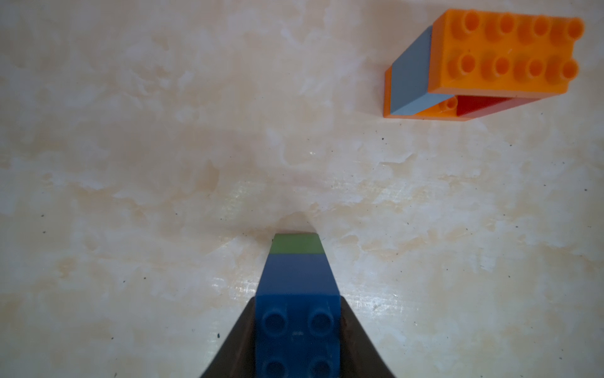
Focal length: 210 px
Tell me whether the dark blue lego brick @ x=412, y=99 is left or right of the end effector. right
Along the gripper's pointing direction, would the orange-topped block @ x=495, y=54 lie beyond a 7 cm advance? No.
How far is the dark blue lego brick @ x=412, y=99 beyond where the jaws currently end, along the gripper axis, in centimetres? 6.5
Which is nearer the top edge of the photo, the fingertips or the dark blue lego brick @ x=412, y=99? The dark blue lego brick @ x=412, y=99.
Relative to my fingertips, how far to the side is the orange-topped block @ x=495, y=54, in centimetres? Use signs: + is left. -9.0
